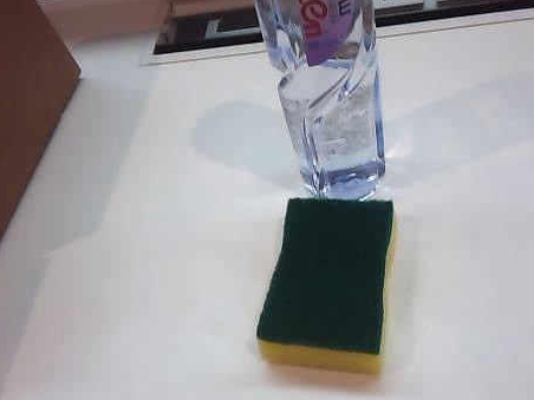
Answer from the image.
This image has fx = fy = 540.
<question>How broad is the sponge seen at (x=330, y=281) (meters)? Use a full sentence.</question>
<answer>Edge to edge, the sponge seen at (x=330, y=281) spans 0.067 m.</answer>
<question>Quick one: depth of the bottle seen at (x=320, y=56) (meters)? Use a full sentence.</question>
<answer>The z-distance from the camera to the bottle seen at (x=320, y=56) is 0.279 m.</answer>
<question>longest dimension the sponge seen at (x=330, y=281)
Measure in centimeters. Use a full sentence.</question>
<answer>The maximum extent of the sponge seen at (x=330, y=281) is roughly 10.4 cm.</answer>
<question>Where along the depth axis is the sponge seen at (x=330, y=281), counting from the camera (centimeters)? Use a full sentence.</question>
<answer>The distance between the lens and the sponge seen at (x=330, y=281) is 31.2 cm.</answer>
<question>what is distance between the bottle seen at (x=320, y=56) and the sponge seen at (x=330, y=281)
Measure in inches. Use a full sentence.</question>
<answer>The real-world distance between the bottle seen at (x=320, y=56) and the sponge seen at (x=330, y=281) is approximately 4.9 in.</answer>
